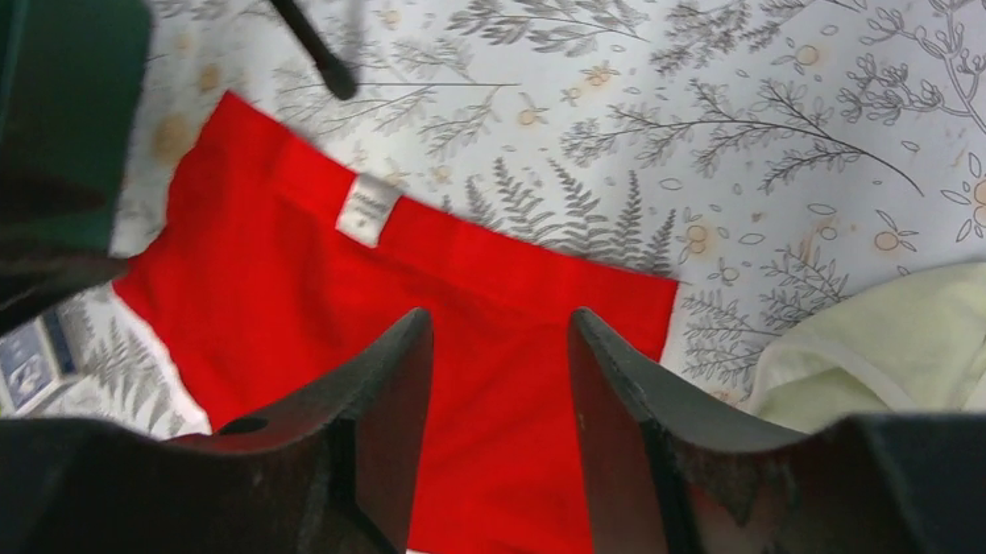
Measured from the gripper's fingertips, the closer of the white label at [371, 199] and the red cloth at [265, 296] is the white label.
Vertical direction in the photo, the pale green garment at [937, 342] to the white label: up.
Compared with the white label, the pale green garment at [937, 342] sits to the right in the photo.
